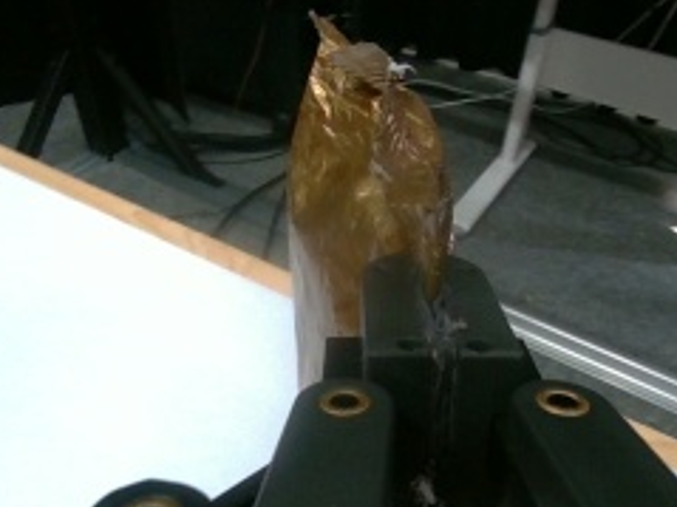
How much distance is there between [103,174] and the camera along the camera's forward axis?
66.67 inches

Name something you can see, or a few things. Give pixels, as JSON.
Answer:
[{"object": "brown packet", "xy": [369, 199]}]

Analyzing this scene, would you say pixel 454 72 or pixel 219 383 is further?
pixel 454 72

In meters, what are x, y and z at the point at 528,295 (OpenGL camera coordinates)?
(0.429, -0.096, -1.377)

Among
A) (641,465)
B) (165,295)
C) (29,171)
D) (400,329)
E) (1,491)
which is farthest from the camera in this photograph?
(29,171)

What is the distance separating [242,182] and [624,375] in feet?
3.46

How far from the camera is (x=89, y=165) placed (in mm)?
1720

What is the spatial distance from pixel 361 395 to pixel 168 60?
61.03 inches

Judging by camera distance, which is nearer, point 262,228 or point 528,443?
point 528,443

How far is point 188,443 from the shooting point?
0.35 m

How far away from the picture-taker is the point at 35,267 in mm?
460

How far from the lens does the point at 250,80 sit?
1625 mm

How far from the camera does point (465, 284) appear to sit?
103 millimetres

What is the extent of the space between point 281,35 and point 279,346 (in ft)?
4.34

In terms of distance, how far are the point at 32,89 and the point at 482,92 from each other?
53.03 inches

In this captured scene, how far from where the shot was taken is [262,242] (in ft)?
4.94

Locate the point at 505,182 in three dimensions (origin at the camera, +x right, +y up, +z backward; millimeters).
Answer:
(452, 190, -1660)

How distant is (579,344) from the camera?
1.27 metres
